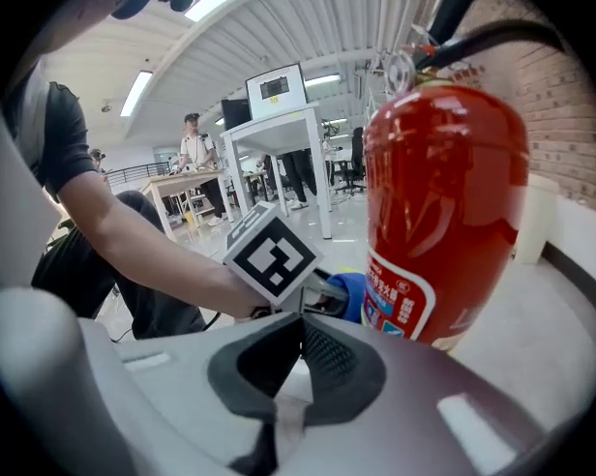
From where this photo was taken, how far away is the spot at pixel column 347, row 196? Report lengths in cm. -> 222.5 centimetres
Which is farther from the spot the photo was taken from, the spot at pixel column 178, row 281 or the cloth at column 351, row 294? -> the cloth at column 351, row 294
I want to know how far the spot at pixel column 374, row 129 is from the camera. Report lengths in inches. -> 3.1 inches
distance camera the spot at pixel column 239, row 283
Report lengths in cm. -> 14.1 centimetres
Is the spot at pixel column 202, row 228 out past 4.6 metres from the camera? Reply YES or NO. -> NO
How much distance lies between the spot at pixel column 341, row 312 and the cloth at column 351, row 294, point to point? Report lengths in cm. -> 2.6 centimetres
